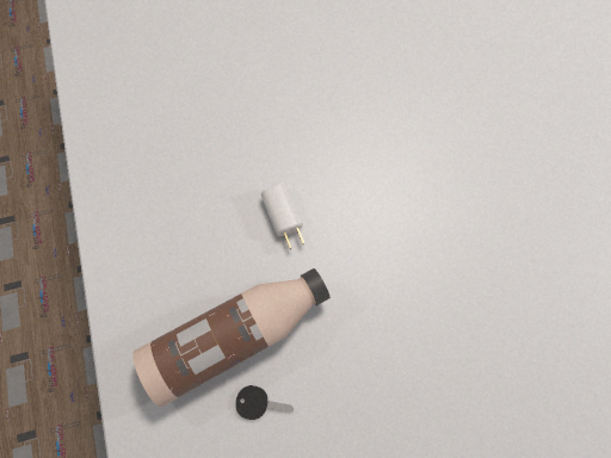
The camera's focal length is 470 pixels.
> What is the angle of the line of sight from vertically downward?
18 deg
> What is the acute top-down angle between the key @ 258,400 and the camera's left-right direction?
11 deg
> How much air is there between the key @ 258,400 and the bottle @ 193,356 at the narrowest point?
0.9 inches
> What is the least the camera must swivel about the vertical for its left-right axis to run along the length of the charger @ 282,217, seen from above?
68 deg
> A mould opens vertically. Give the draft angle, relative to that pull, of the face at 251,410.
90 deg
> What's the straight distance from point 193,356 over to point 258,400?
3.0 inches
